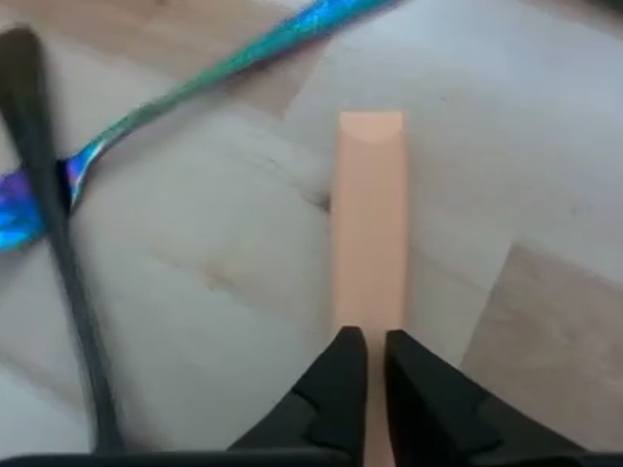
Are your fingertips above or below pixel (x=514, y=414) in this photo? above
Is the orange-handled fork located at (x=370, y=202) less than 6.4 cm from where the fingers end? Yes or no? yes
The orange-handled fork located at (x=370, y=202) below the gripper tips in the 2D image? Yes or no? no
